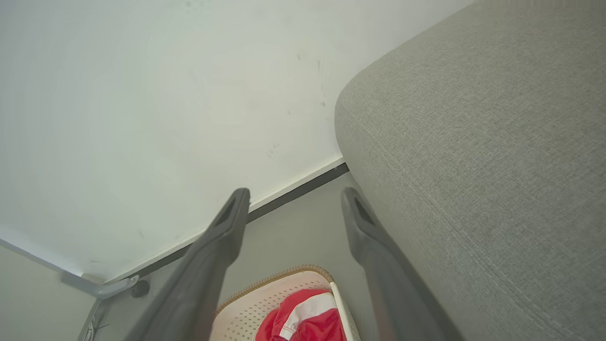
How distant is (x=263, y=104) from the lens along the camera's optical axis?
59.1 cm

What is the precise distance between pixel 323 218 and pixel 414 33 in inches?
20.69

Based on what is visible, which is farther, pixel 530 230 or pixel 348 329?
pixel 348 329

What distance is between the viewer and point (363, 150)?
0.35 meters

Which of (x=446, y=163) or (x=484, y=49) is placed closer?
(x=446, y=163)

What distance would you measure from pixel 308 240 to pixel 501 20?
23.04 inches

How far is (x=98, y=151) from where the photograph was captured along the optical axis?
1.980 ft

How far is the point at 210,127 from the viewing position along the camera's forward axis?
0.61 meters

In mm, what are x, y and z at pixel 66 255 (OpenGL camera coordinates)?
(-875, -243, -810)

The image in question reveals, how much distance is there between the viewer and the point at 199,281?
0.228ft

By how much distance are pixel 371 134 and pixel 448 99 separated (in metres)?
0.10

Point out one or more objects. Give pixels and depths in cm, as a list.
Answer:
- basket [265,303]: 50.5 cm

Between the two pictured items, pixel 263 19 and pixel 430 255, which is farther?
pixel 263 19

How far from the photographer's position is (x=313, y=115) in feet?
2.05

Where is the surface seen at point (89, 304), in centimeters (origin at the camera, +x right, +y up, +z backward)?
(-80.0, -43.4, -82.3)

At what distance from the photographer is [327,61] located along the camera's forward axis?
547mm

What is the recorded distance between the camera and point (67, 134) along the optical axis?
565 mm

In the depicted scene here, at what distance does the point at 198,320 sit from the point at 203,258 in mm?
20
